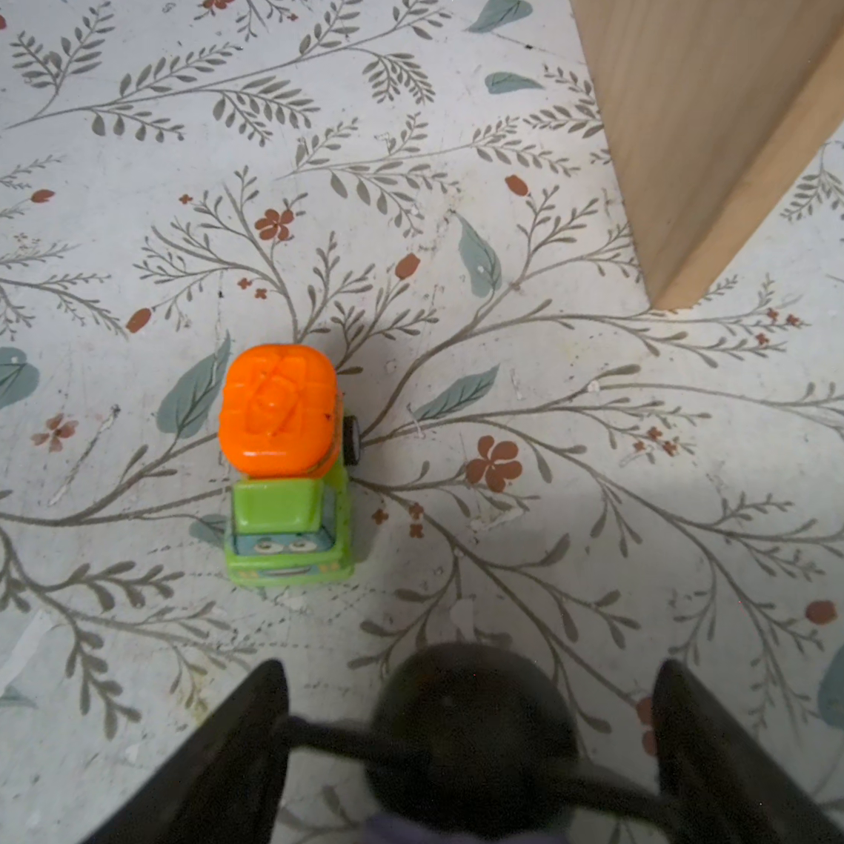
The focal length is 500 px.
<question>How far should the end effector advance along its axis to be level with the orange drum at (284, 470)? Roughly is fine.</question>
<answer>3 centimeters.</answer>
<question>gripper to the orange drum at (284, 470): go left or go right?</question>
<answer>Left.</answer>
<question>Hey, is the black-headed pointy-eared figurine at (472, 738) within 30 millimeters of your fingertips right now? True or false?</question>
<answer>True.</answer>
